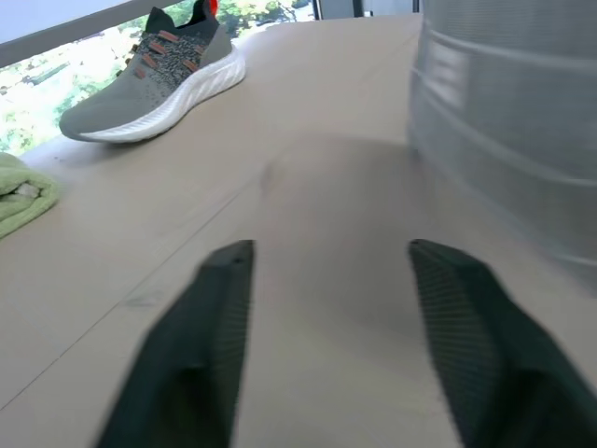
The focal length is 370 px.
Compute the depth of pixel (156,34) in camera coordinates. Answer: 38.5 cm
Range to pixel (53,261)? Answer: 28.0 cm
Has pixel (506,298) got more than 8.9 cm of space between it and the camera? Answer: nope
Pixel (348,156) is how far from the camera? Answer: 30.4 cm
